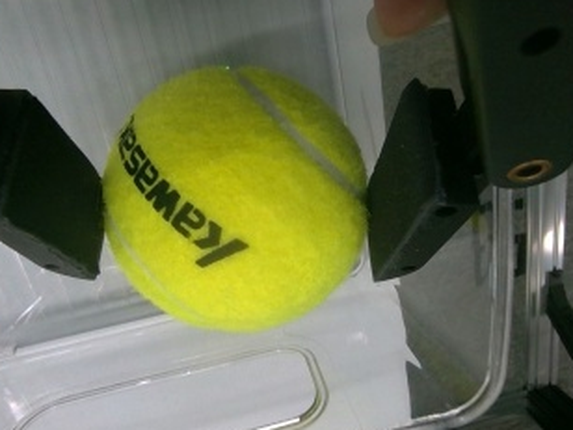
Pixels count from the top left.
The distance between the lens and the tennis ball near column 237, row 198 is 0.068 m.
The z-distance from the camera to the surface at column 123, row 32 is 0.120 m.
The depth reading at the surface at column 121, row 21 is 0.119 m.
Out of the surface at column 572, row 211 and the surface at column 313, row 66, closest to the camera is the surface at column 313, row 66.
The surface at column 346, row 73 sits 0.136 m from the camera.
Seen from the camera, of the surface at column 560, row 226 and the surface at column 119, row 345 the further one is the surface at column 560, row 226.
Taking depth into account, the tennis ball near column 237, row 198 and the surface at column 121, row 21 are 0.086 m apart.
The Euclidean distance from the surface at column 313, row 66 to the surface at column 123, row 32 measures 0.060 m.
